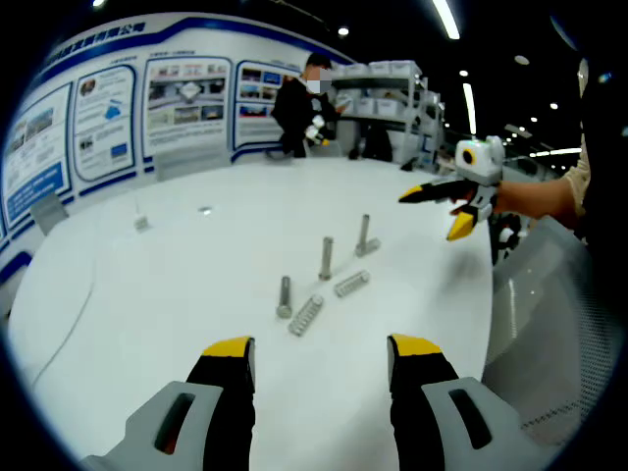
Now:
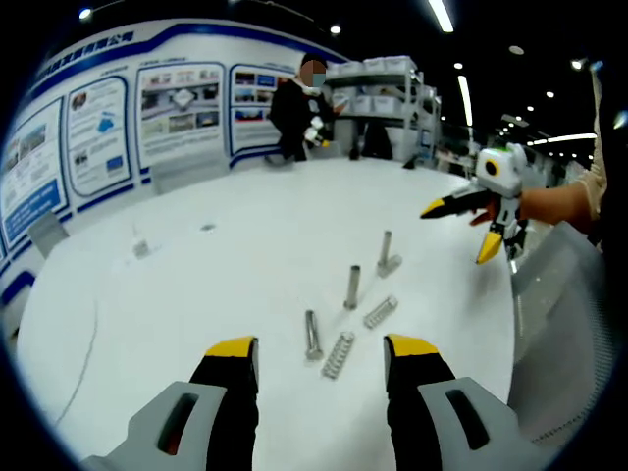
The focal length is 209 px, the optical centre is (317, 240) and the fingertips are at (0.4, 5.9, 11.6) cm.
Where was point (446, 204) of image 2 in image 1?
[425, 190]
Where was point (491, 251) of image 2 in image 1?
[462, 230]
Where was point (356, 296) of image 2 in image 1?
[330, 268]
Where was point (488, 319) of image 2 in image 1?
[463, 301]
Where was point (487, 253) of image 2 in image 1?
[458, 231]
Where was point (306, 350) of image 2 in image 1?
[277, 308]
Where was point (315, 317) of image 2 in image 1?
[289, 281]
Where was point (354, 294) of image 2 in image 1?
[328, 266]
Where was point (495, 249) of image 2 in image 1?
[467, 229]
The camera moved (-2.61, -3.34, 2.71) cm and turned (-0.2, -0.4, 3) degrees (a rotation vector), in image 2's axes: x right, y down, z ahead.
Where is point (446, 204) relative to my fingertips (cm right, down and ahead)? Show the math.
Match in image 1: (425, 190)
Lens distortion: too large to triangulate
Depth by eye ≈ 26.8 cm
Right of the camera ≈ 19.5 cm
Down from the camera ≈ -5.4 cm
Offset = (right, down, depth) - fingertips = (19.5, -5.4, 26.8) - (0.4, 5.9, 11.6) = (19.1, -11.3, 15.2) cm
Between the fingers? no
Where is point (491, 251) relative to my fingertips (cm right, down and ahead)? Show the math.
Match in image 1: (462, 230)
Lens distortion: too large to triangulate
Depth by eye ≈ 17.6 cm
Right of the camera ≈ 19.7 cm
Down from the camera ≈ 1.3 cm
Offset = (right, down, depth) - fingertips = (19.7, 1.3, 17.6) - (0.4, 5.9, 11.6) = (19.3, -4.6, 6.0) cm
Between the fingers? no
